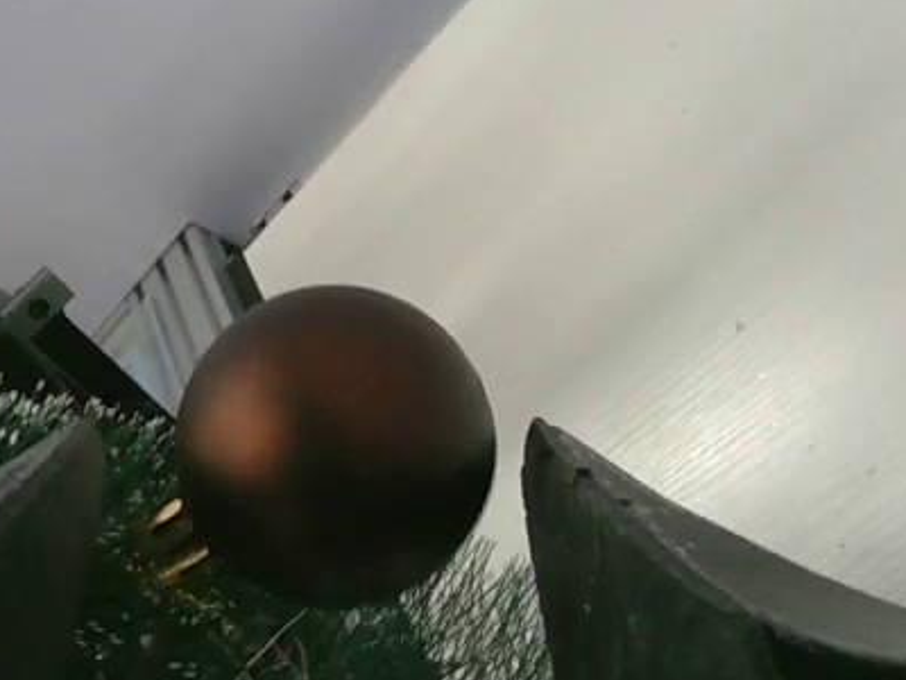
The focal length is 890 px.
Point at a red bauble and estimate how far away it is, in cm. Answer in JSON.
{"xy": [334, 420], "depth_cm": 12.3}
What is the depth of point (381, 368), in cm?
12.6
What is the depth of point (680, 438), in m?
0.395
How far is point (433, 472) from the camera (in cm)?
12.5
